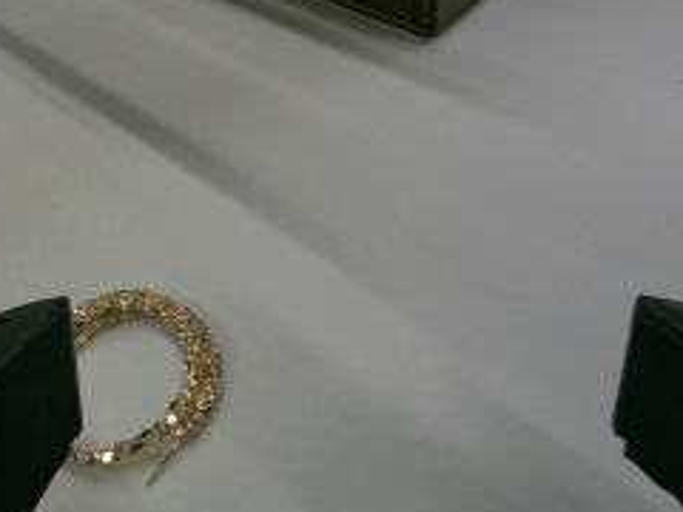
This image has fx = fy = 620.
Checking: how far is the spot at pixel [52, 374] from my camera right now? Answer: 8.1cm.
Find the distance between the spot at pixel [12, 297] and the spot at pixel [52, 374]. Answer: 9.7cm.
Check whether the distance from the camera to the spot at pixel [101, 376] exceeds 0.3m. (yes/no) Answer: No.
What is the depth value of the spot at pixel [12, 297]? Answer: 16.3cm.
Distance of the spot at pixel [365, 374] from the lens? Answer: 14.0cm.
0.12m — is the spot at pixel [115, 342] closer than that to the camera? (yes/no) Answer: No.
